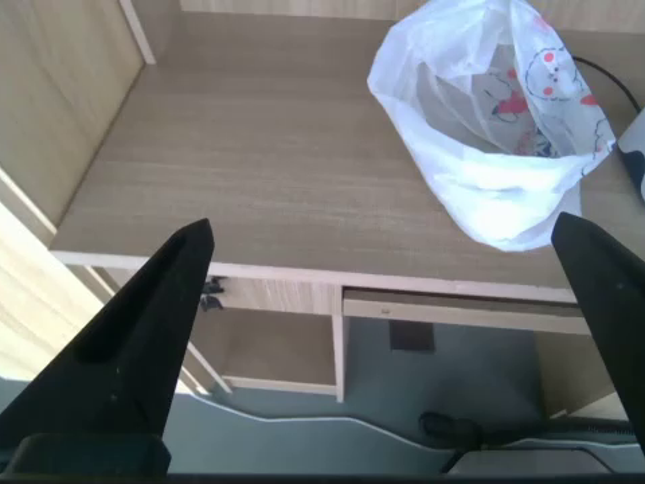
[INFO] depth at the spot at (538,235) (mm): 453
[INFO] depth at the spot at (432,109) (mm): 594
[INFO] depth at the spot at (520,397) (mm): 1076
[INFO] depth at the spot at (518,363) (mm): 1123
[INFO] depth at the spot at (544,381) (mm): 1076
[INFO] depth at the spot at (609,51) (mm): 680
